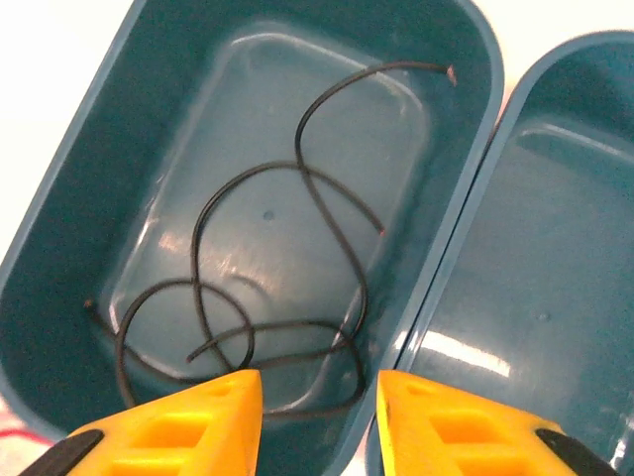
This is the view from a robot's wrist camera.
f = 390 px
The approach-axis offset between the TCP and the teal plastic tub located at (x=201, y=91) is 172 millimeters.
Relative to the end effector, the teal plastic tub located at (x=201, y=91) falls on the left.
